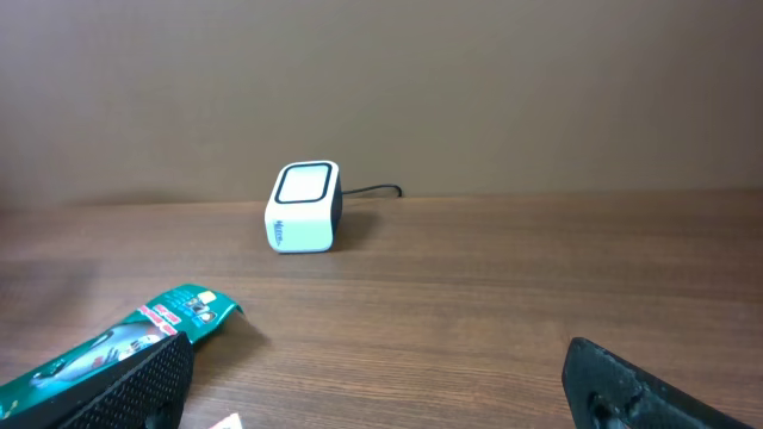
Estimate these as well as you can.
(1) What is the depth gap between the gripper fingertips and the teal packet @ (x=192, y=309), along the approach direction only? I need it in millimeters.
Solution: 226
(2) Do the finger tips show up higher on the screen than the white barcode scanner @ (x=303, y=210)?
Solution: no
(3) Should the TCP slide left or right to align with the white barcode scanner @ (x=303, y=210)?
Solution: left
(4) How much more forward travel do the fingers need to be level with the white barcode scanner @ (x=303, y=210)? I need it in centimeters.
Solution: 38.2
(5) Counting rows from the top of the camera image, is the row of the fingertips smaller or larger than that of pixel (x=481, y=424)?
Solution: smaller
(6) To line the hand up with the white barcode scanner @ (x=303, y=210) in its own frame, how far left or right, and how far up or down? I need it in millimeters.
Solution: 99 left, 132 down
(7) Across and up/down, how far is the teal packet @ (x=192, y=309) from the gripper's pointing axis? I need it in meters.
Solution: 0.181 left, 0.168 down
